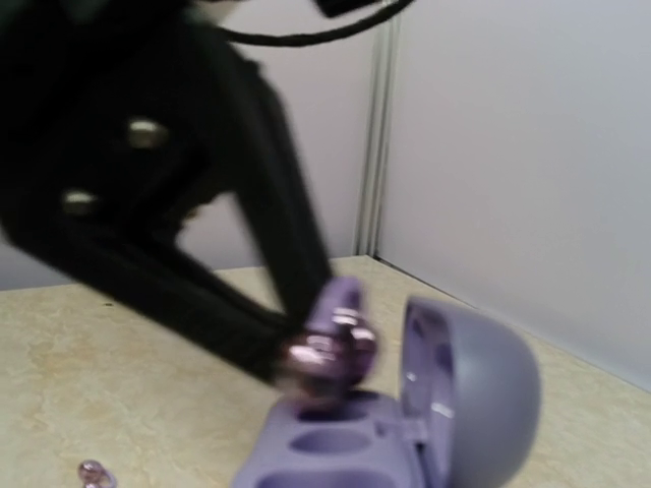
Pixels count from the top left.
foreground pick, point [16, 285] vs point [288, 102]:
point [16, 285]
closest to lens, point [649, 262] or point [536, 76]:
point [649, 262]
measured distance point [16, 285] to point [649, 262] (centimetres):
85
